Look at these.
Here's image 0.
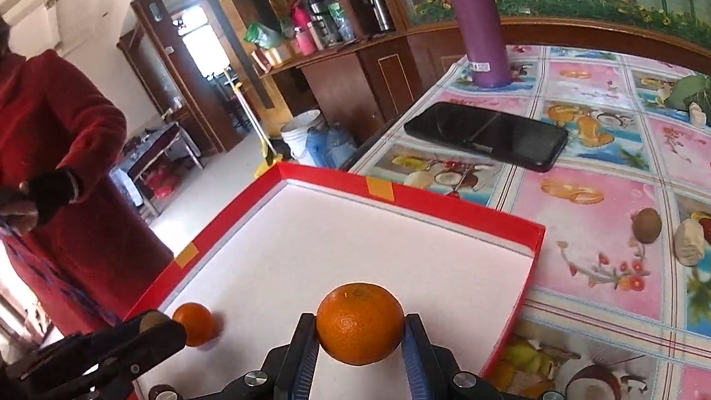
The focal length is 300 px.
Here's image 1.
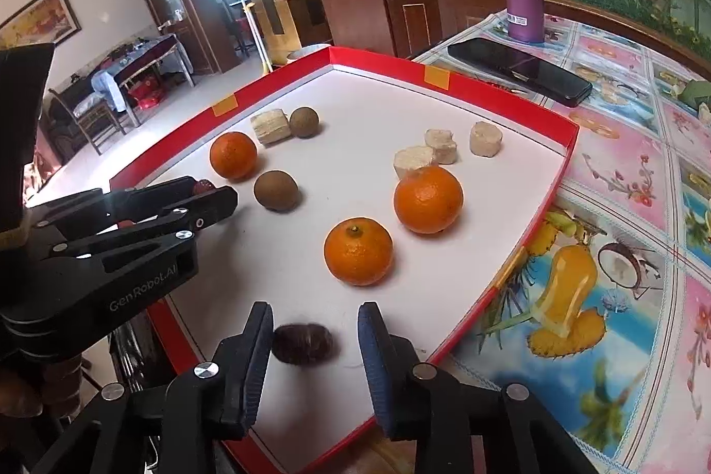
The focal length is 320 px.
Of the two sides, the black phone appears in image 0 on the right.
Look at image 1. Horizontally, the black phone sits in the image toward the right.
